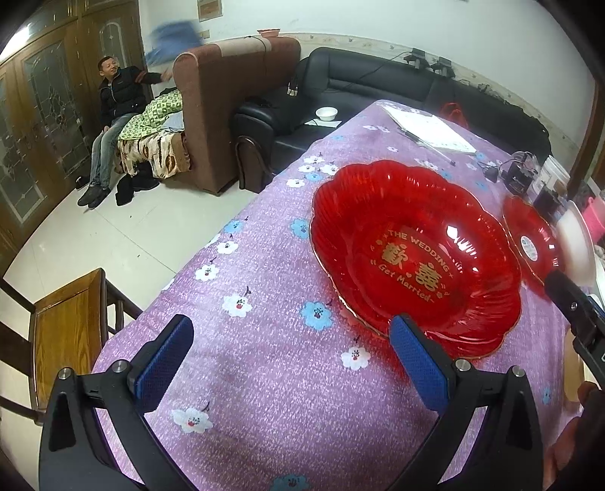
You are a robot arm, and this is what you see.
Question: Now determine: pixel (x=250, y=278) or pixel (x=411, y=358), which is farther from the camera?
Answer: pixel (x=250, y=278)

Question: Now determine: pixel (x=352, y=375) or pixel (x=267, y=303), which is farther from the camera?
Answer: pixel (x=267, y=303)

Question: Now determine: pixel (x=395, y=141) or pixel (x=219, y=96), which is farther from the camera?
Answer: pixel (x=219, y=96)

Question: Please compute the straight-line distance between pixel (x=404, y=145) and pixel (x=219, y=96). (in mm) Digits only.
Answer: 1017

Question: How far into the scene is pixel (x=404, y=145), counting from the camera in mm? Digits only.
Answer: 338

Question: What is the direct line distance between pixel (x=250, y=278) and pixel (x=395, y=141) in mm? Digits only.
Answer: 343

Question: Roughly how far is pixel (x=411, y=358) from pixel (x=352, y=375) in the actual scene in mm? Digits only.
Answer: 68

